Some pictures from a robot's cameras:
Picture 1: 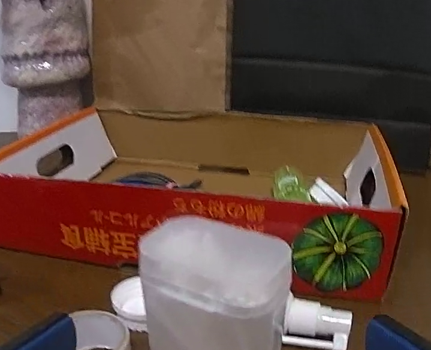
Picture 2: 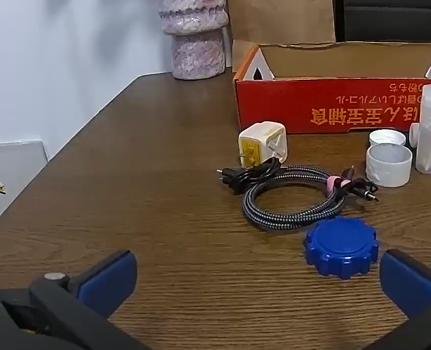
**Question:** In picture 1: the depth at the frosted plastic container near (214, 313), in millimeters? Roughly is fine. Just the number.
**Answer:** 176

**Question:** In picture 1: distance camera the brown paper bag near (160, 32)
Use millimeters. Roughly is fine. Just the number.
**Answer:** 583

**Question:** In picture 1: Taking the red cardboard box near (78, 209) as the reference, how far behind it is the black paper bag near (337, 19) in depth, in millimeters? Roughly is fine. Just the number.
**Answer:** 185

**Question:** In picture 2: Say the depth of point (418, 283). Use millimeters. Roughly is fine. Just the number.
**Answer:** 100

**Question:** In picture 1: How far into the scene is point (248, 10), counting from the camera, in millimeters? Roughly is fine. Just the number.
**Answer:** 511

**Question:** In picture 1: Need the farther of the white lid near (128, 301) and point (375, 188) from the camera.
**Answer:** point (375, 188)

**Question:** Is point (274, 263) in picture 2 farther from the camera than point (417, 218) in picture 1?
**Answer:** no

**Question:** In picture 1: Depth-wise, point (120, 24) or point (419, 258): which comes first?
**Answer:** point (419, 258)

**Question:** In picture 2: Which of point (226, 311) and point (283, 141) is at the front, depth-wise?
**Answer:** point (226, 311)

